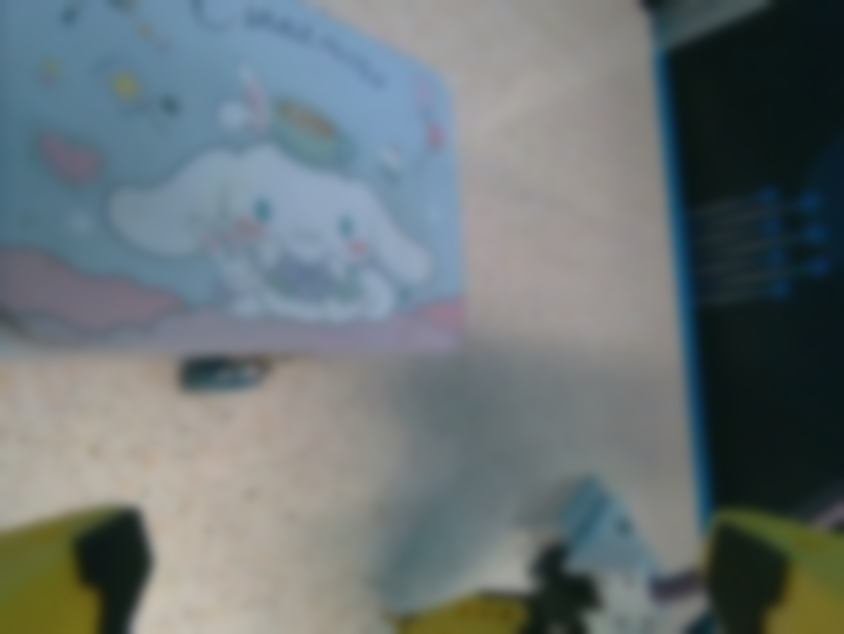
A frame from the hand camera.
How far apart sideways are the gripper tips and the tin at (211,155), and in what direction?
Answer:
left: 2.6 inches
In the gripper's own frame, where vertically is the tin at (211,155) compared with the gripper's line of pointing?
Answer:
up: 1.6 inches
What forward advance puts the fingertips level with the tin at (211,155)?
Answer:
4.4 inches
